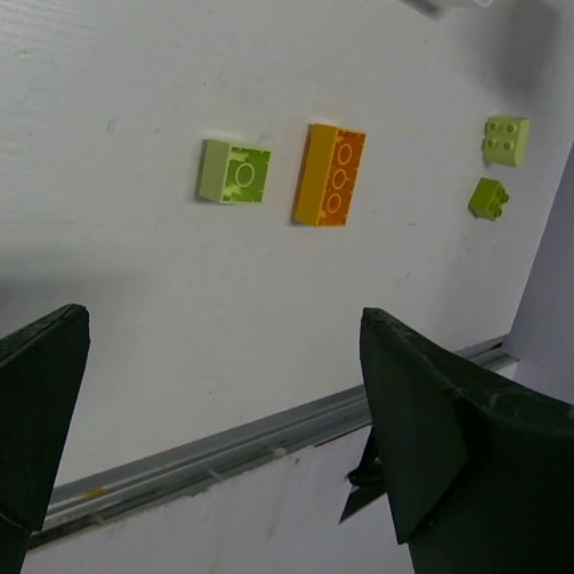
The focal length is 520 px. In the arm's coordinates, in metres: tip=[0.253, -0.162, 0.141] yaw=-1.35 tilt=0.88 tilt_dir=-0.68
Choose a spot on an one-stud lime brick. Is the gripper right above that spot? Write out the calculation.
One-stud lime brick: pixel (233, 173)
Spot straight below the gripper: (36, 218)
Gap right in the picture ≈ 0.100 m
Gap up in the picture ≈ 0.008 m
Picture right, in the arm's axes = (cos(yaw), sin(yaw)) = (cos(-1.35), sin(-1.35)) = (0.219, -0.976)
Picture up, in the arm's axes = (-sin(yaw), cos(yaw)) = (0.976, 0.219)
Move = gap right * picture right + gap up * picture up = 0.100 * (0.219, -0.976) + 0.008 * (0.976, 0.219) = (0.030, -0.096) m
New position = tip + move = (0.253, -0.162) + (0.030, -0.096) = (0.283, -0.258) m
Length of the move = sqrt(0.030^2 + (-0.096)^2) = 0.101 m
Lined up (within 0.02 m)? 0.101 >= 0.02, so no
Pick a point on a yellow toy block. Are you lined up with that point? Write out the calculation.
Yellow toy block: pixel (334, 148)
Spot straight below the gripper: (36, 218)
Gap right in the picture ≈ 0.185 m
Gap up in the picture ≈ 0.012 m
Picture right, in the arm's axes = (cos(yaw), sin(yaw)) = (cos(-1.35), sin(-1.35)) = (0.219, -0.976)
Picture up, in the arm's axes = (-sin(yaw), cos(yaw)) = (0.976, 0.219)
Move = gap right * picture right + gap up * picture up = 0.185 * (0.219, -0.976) + 0.012 * (0.976, 0.219) = (0.052, -0.178) m
New position = tip + move = (0.253, -0.162) + (0.052, -0.178) = (0.305, -0.340) m
Length of the move = sqrt(0.052^2 + (-0.178)^2) = 0.185 m
Lined up (within 0.02 m)? 0.185 >= 0.02, so no
